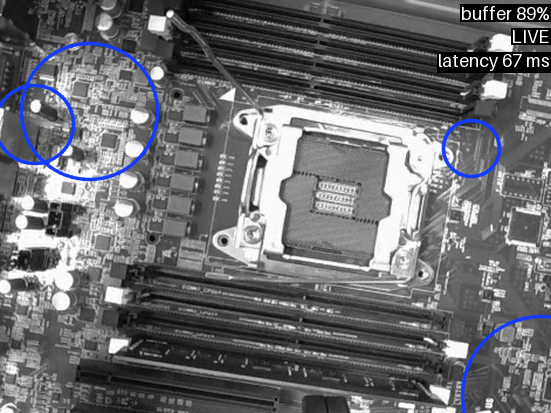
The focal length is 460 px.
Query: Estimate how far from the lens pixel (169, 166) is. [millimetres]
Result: 215mm.
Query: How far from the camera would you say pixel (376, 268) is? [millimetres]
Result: 209mm.
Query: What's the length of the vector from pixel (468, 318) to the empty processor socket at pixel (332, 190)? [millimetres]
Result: 89mm.
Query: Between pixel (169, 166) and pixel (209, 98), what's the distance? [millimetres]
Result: 37mm.
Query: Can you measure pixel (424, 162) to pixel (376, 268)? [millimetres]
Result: 54mm.
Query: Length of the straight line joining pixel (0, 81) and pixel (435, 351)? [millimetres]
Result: 230mm.
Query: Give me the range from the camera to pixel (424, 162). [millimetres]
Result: 212mm.
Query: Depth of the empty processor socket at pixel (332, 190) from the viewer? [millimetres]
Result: 215mm.
